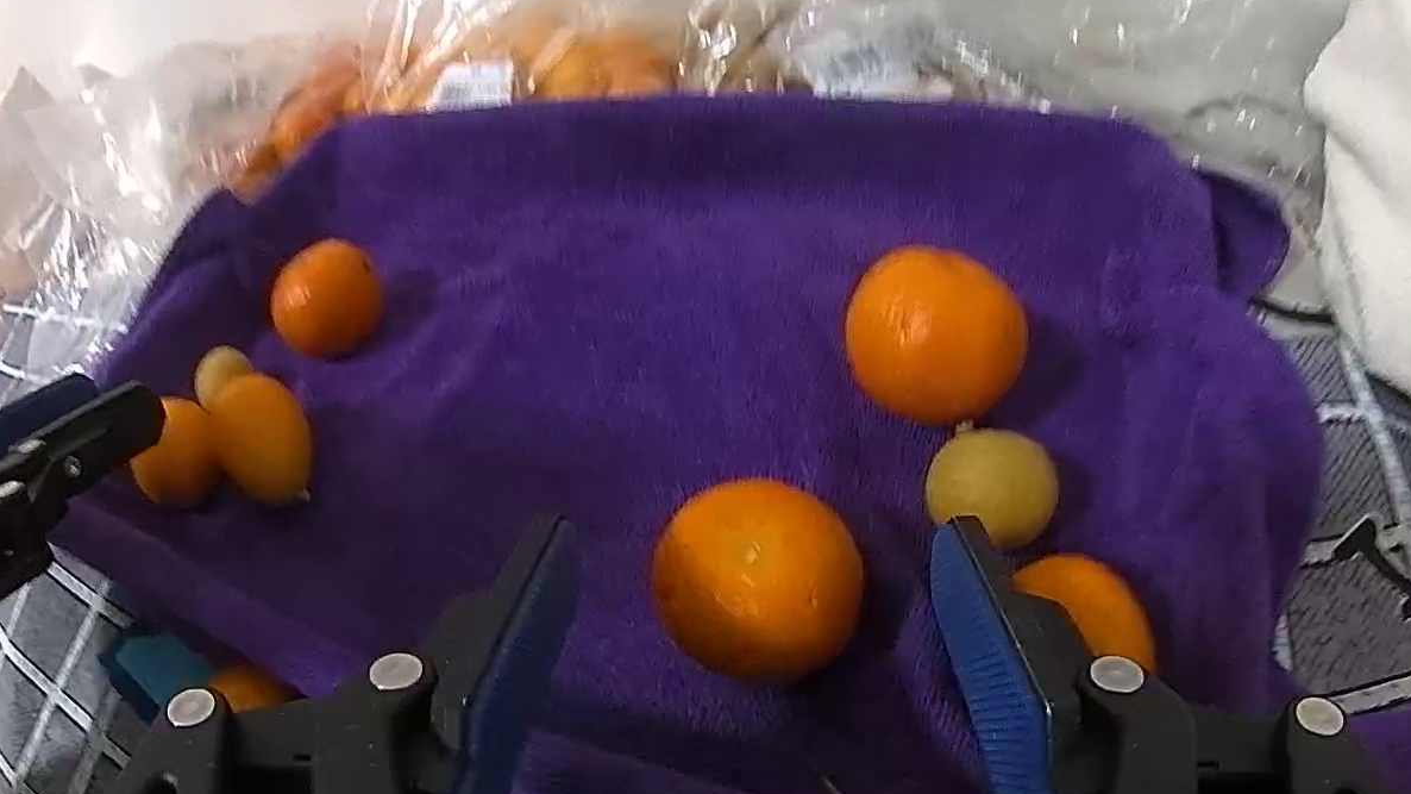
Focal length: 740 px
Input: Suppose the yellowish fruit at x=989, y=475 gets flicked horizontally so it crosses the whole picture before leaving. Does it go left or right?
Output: Left.
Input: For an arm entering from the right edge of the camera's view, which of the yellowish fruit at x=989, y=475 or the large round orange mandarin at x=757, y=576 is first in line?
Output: The yellowish fruit.
